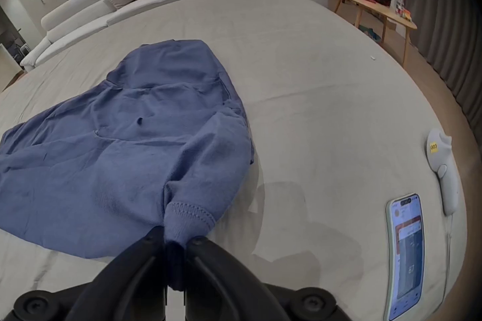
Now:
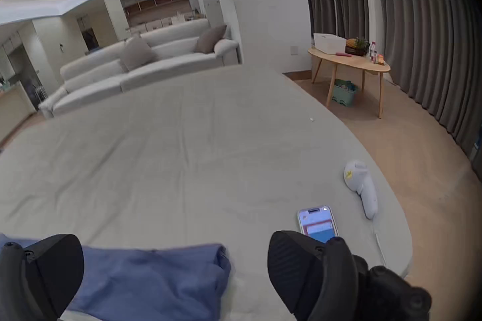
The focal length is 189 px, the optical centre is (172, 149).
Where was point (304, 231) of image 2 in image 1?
[396, 236]
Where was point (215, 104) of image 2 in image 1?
[235, 25]
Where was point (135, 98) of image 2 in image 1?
[122, 29]
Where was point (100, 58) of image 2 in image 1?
[84, 1]
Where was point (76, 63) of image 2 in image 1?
[57, 10]
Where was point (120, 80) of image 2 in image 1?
[107, 19]
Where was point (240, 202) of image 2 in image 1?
[312, 185]
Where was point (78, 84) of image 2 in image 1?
[61, 32]
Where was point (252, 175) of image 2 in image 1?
[322, 133]
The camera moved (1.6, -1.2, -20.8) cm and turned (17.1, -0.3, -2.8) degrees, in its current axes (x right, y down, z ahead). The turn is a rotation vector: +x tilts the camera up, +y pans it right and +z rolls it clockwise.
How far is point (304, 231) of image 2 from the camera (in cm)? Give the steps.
Match in image 1: (396, 236)
Lens distortion: too large to triangulate
Estimated depth ≈ 26.1 cm
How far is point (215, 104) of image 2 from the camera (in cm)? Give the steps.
Match in image 1: (235, 25)
Lens distortion: too large to triangulate
Estimated depth ≈ 69.5 cm
